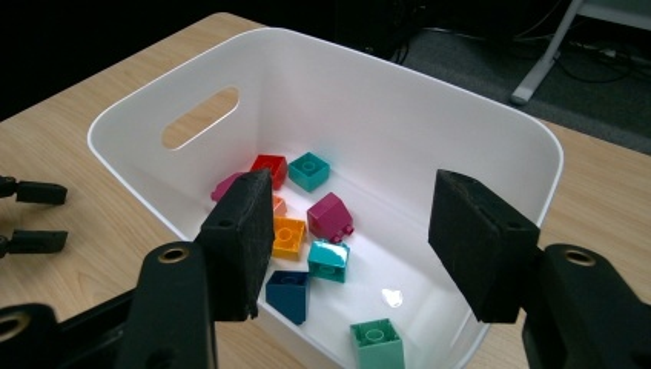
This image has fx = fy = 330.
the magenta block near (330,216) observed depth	29.9cm.
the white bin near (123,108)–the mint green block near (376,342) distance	24.2cm.
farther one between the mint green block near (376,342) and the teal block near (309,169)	The teal block.
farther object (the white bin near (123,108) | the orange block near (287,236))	The orange block.
